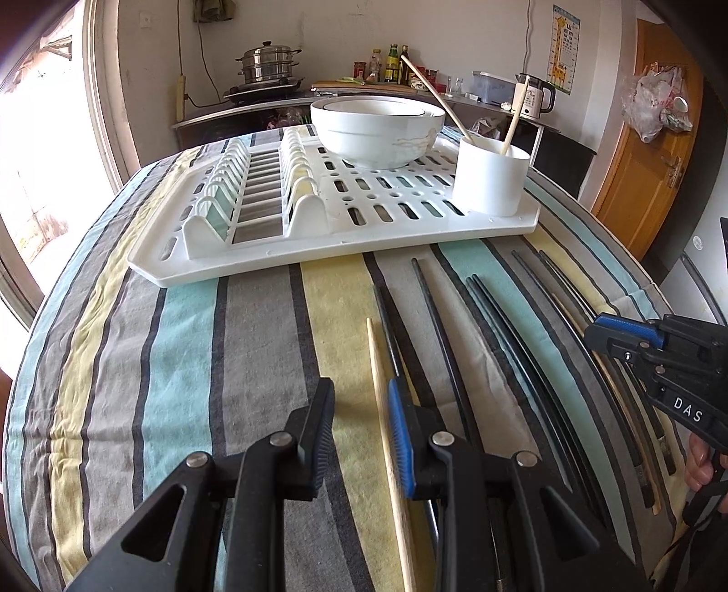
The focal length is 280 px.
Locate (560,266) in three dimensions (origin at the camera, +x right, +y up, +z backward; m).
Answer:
(0.182, 0.042, -0.204)

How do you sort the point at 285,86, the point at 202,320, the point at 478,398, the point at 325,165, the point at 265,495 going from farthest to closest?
the point at 285,86, the point at 325,165, the point at 202,320, the point at 478,398, the point at 265,495

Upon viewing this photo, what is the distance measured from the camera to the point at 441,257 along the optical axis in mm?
196

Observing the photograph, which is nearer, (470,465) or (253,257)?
(470,465)

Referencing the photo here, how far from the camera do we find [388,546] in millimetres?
84

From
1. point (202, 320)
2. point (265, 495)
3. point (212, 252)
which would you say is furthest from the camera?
point (212, 252)

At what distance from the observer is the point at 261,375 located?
0.439 feet

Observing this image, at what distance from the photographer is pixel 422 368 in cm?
14.0

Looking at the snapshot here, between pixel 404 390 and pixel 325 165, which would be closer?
pixel 404 390

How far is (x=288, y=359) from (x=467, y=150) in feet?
0.71

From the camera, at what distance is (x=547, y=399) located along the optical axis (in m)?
0.12

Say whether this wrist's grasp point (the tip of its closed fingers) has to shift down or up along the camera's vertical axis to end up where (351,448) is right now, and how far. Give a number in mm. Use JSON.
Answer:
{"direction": "down", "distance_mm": 25}

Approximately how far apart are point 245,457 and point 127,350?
139 millimetres

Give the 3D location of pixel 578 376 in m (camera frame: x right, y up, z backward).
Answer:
(0.139, -0.040, -0.134)

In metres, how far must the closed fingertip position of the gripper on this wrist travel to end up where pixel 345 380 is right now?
0.008

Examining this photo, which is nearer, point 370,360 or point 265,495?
point 265,495

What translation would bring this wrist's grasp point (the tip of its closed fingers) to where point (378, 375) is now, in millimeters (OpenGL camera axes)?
(10, 4, -5)

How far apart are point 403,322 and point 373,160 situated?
0.20 metres

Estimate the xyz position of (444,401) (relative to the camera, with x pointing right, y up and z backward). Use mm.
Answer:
(42, -43, -128)

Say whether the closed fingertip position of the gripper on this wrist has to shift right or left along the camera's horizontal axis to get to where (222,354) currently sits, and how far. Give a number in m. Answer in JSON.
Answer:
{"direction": "left", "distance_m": 0.075}

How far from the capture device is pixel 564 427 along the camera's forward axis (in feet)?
0.37

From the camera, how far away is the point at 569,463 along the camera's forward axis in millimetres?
100

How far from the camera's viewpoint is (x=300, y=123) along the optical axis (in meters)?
1.00

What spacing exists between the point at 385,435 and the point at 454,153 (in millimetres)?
383

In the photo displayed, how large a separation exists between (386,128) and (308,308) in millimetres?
190

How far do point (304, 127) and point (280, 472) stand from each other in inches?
21.24

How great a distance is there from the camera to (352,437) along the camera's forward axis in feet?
0.38
